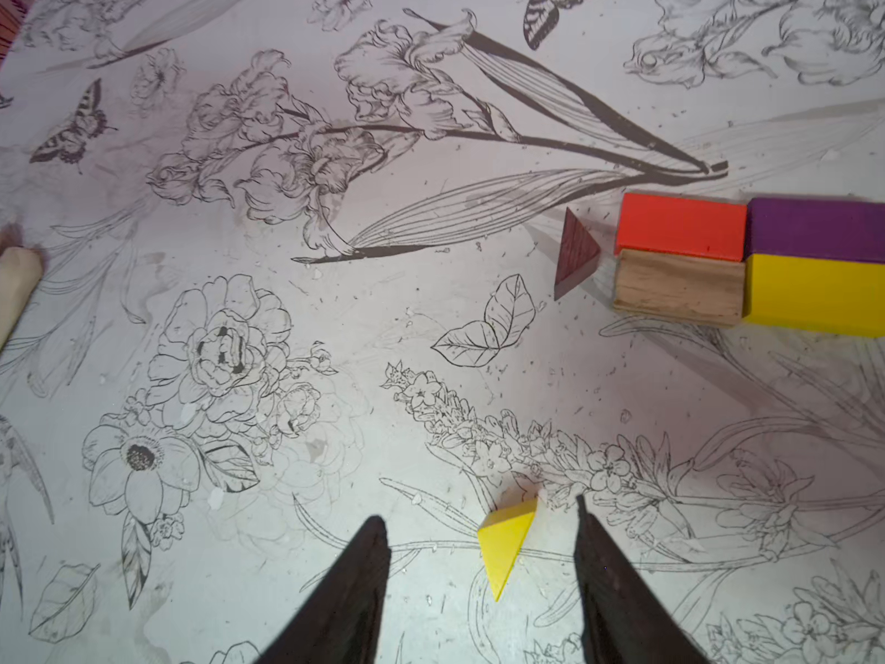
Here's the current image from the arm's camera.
**Question:** how far from the purple block @ 792,227 are the gripper tips right now
Tell me briefly.
**Answer:** It measures 20.5 cm.

**Question:** The yellow block @ 807,294, left or right of the fingertips, and how much? Tell me briefly.
**Answer:** Best guess: 15.6 cm to the right.

**Question:** Along the gripper's pointing direction, would the brown triangle lie beyond a 9 cm advance?
**Answer:** yes

**Question:** lateral/vertical alignment correction for the brown triangle
Tell me briefly.
**Answer:** That's 4.9 cm to the right and 3.5 cm up.

**Question:** I'd like to know the vertical offset, gripper frame, from my fingers' line to the yellow block @ 807,294. Tell me briefly.
**Answer:** Just 2.1 cm up.

**Question:** The yellow block @ 807,294: how far in front of the fingers, along the direction the hand points? Tell me briefly.
**Answer:** 10.5 cm or so.

